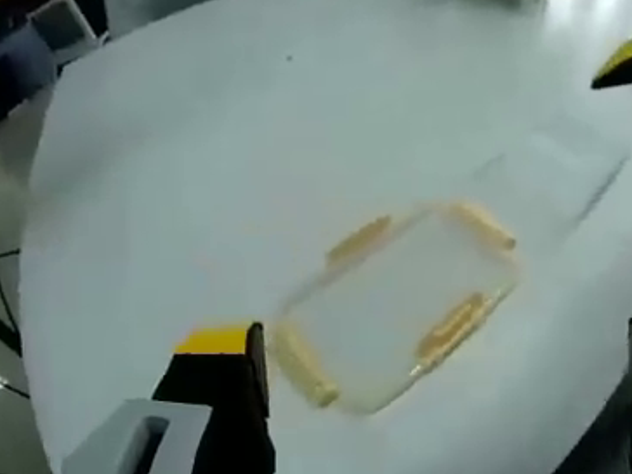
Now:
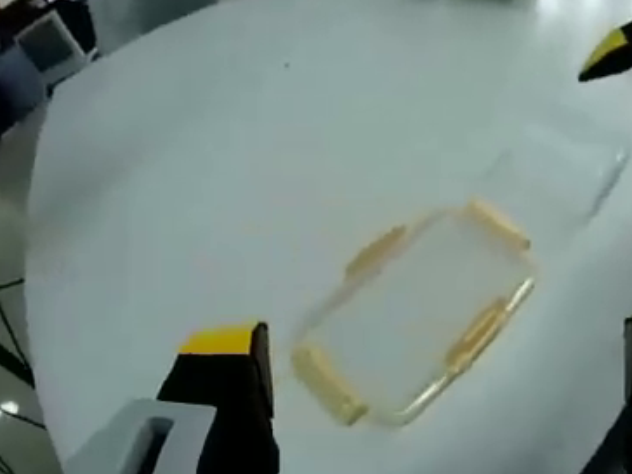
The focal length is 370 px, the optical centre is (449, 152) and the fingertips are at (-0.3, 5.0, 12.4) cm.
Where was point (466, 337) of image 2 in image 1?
[439, 331]
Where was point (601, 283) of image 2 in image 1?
[584, 286]
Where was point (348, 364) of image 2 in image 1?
[325, 349]
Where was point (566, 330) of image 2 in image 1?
[545, 331]
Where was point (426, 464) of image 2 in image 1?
[393, 454]
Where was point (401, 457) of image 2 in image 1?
[374, 446]
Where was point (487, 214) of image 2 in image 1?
[474, 215]
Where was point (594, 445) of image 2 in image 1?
[567, 448]
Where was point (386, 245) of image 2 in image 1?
[370, 236]
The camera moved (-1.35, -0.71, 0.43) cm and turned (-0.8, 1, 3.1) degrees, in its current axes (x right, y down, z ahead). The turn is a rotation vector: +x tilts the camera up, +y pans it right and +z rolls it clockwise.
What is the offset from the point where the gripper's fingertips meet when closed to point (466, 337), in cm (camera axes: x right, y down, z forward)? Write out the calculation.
Same point in image 1: (439, 331)
Lens distortion: large, but it mostly cancels out here
With the camera's turn undone = (439, 331) rotated by (0.8, -1, -3.1) degrees = (442, 325)
Parallax in x = 442 − 466 = -24 px
Pixels from centre = 442 − 449 = -7 px
Depth = (focal length × move right − pixels from centre × move ahead) ÷ parallax = (370 × (-1.35) − (-7) × 0.43) ÷ (-24) = (-499.5 − (-3.01)) ÷ (-24) = -496.49 ÷ (-24) = 20.7 cm
Right of the camera ≈ 1.0 cm
Down from the camera ≈ 11.4 cm
Offset = (right, down, depth) − fingertips = (1.0, 11.4, 20.7) − (-0.3, 5.0, 12.4) = (1.3, 6.4, 8.3) cm
Between the fingers? no
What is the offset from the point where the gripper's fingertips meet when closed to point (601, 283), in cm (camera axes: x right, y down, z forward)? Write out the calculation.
Same point in image 1: (584, 286)
Lens distortion: too large to triangulate
Estimated depth ≈ 27.1 cm
Right of the camera ≈ 12.5 cm
Down from the camera ≈ 10.8 cm
Offset = (right, down, depth) − fingertips = (12.5, 10.8, 27.1) − (-0.3, 5.0, 12.4) = (12.8, 5.8, 14.7) cm
Between the fingers? no
